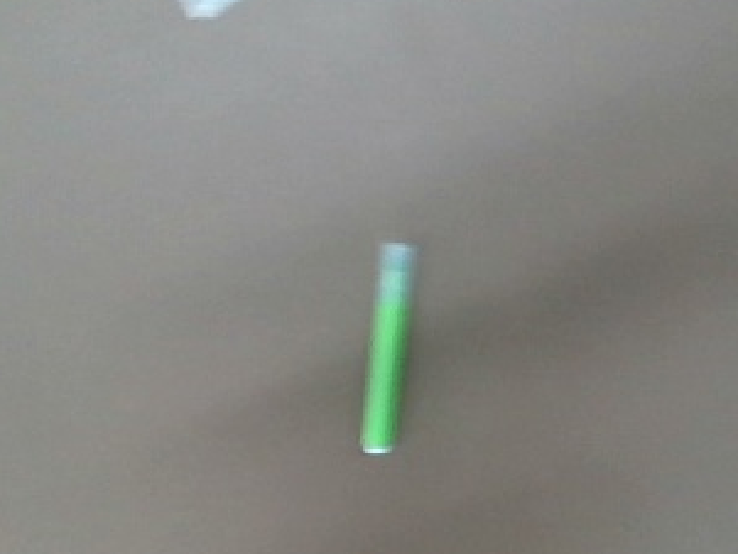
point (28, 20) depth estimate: 52 cm
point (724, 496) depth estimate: 57 cm
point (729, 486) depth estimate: 57 cm
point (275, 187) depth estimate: 54 cm
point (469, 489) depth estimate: 58 cm
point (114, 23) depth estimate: 51 cm
